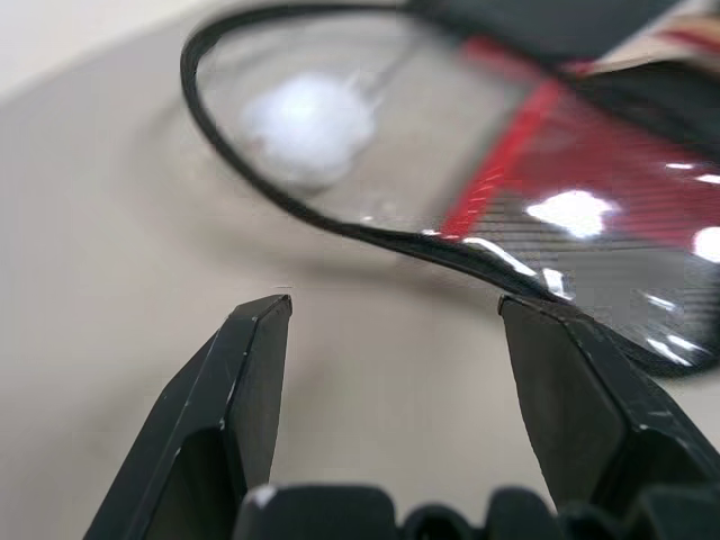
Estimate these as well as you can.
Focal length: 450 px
Query: Tell me how far into the scene the spot at pixel (x=561, y=404) sits, measured from the camera.
Result: 0.075 m
Query: Quick one: depth of the spot at pixel (x=585, y=335)?
Result: 0.074 m
Query: the spot at pixel (x=638, y=28) further than 0.4 m from cam
(yes/no)
Result: no
Query: What's the camera depth reading for the spot at pixel (x=701, y=35)?
Result: 0.243 m
Query: Checking: how far is the spot at pixel (x=561, y=404) from the spot at pixel (x=585, y=335)?
Result: 0.012 m
Query: Estimate, in the real 3D scene, the distance from the spot at pixel (x=705, y=316) to the spot at pixel (x=700, y=285).
Result: 0.014 m
